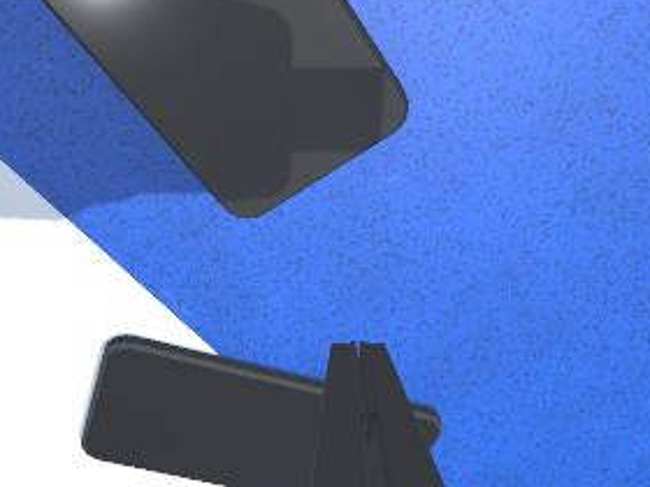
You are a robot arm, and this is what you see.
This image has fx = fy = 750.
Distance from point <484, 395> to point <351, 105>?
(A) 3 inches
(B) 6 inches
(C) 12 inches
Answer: (B)
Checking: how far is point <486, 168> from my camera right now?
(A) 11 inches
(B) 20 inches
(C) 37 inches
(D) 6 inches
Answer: (A)
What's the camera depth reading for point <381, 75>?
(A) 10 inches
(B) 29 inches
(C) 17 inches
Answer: (A)
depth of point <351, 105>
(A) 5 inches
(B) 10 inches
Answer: (B)
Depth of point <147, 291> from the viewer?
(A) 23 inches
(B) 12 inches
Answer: (B)
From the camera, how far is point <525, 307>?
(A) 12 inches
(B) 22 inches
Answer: (A)
